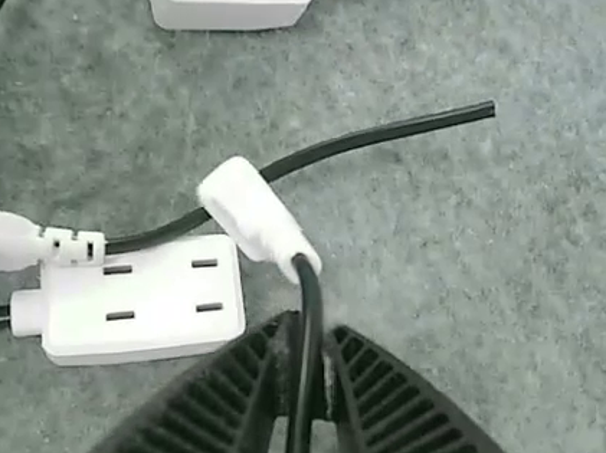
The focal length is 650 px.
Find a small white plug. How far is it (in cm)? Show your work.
Pixel: (233, 193)
Edges: (215, 170), (291, 261)
Size in the image = √((291 − 215)² + (261 − 170)²) = 119 px
Physical size ≈ 2.6 cm
Depth = focal length × physical size / size in the image = 650 × 2.6 / 119 = 14.2 cm
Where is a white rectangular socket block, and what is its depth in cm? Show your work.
Pixel: (160, 302)
Edges: (120, 255), (132, 361)
Size in the image = √((132 − 120)² + (361 − 255)²) = 107 px
Physical size ≈ 2.7 cm
Depth = focal length × physical size / size in the image = 650 × 2.7 / 107 = 16.4 cm
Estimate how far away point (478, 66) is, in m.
0.260
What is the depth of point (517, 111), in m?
0.262
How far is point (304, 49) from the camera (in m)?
0.228
